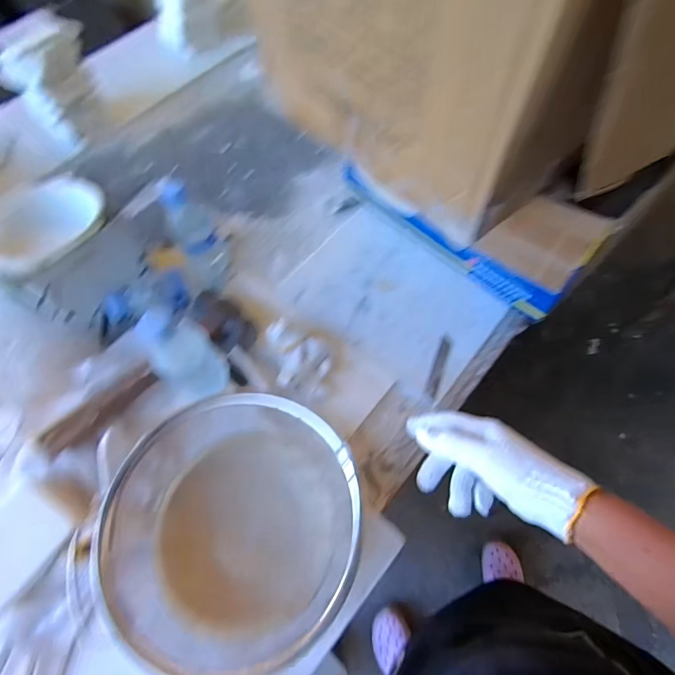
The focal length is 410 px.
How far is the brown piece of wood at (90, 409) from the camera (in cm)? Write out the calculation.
Edges: (43, 451), (153, 372)
Actual span ~ 16.0 cm
Span in the image = sqrt((153 - 43)**2 + (451 - 372)**2) = 135 px
Depth = focal length * actual span / span in the image = 410 * 16.0 / 135 = 48.6 cm
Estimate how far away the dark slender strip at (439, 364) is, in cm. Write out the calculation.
Edges: (447, 336), (429, 398)
Actual span ~ 9.4 cm
Span in the image = sqrt((447 - 429)**2 + (398 - 336)**2) = 65 px
Depth = focal length * actual span / span in the image = 410 * 9.4 / 65 = 59.3 cm
